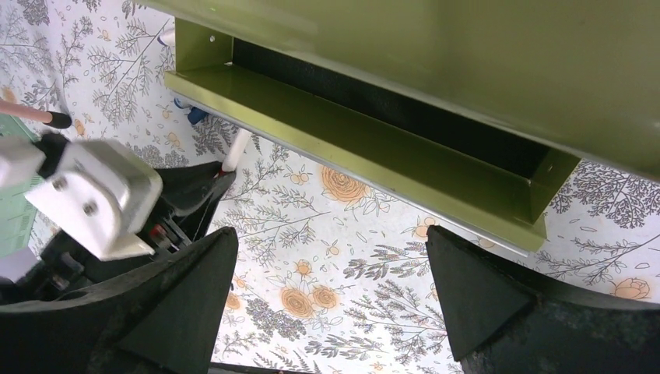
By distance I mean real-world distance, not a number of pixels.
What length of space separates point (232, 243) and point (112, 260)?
0.125 m

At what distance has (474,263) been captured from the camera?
9.9 cm

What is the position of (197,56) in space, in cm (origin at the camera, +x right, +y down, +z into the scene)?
(-9.3, -9.2, 22.9)

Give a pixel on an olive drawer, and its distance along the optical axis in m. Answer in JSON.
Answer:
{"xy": [350, 132], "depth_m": 0.209}

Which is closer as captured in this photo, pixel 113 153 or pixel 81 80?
pixel 113 153

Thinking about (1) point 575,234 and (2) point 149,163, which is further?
(2) point 149,163

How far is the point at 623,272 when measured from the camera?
0.720 feet

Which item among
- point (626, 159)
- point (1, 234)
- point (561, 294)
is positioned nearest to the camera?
point (626, 159)

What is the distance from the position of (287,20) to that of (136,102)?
0.358 m

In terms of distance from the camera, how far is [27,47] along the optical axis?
1.303 feet

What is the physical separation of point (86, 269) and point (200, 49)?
0.161 m

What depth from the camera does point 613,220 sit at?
0.210 meters

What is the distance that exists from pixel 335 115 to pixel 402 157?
0.193ft

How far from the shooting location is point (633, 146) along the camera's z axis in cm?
4.9

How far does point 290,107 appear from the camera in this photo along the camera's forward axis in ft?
0.723

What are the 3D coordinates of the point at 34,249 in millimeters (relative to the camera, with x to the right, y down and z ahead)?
(-590, 116, 657)

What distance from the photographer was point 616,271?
0.221 meters

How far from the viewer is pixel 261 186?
327 millimetres
